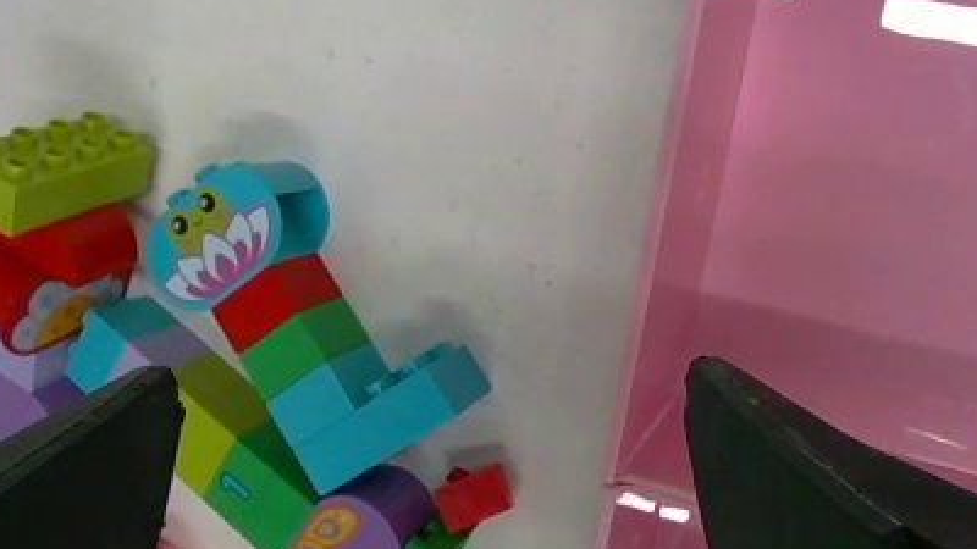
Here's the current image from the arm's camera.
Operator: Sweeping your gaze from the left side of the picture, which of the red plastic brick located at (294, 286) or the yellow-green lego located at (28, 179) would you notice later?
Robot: the red plastic brick
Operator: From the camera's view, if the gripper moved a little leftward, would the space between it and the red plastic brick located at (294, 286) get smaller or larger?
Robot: smaller
